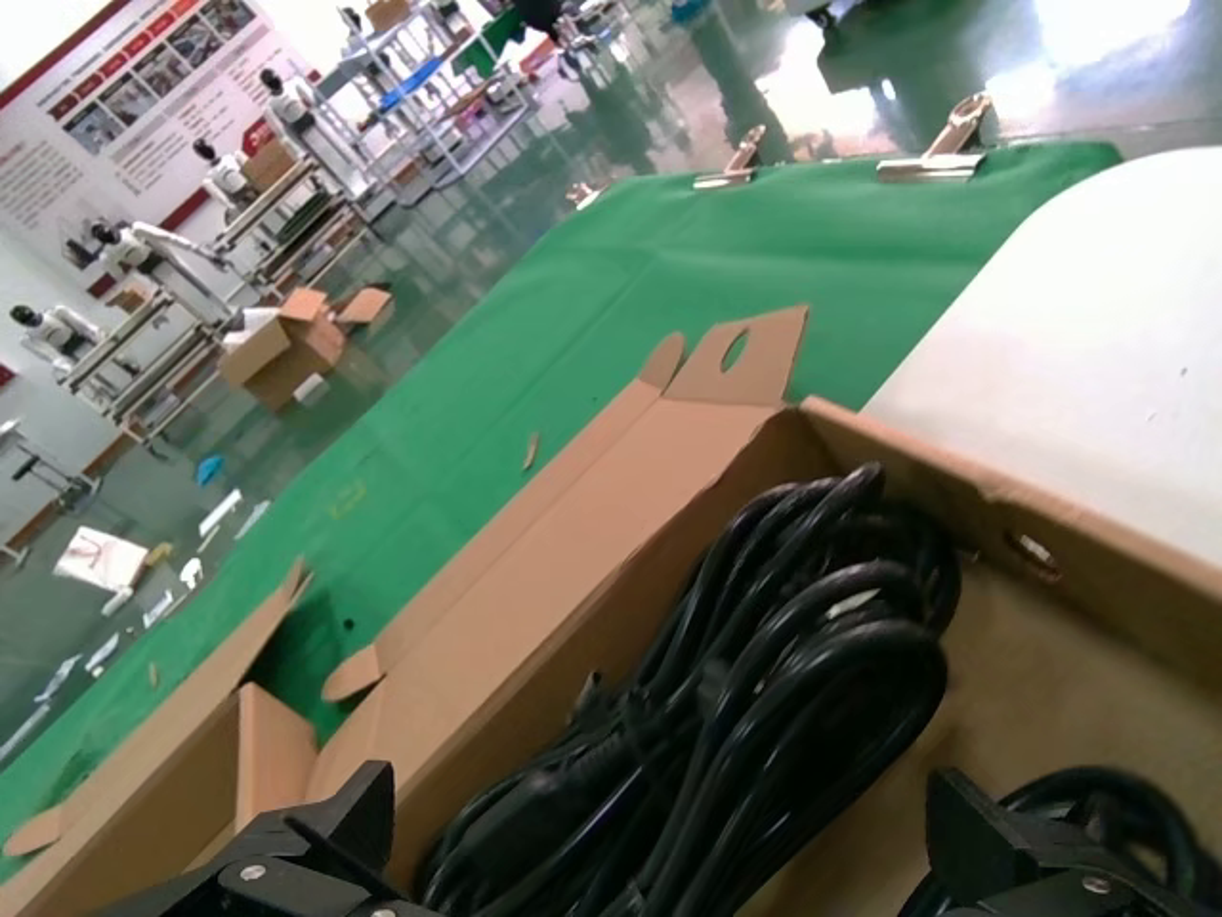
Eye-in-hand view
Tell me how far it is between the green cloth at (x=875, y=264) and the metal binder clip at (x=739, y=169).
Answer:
It's about 0.253 meters.
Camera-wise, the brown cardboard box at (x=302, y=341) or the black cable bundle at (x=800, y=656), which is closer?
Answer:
The black cable bundle, it seems.
